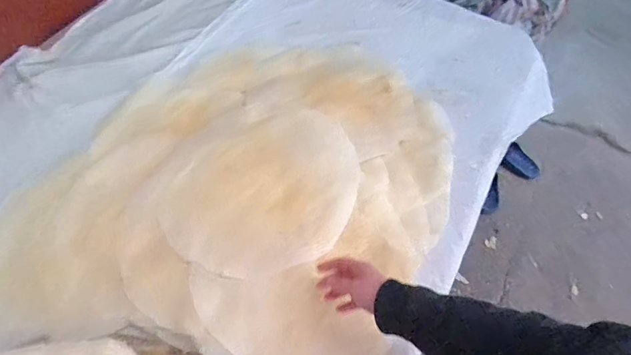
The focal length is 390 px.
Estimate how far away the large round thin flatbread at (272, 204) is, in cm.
69.5
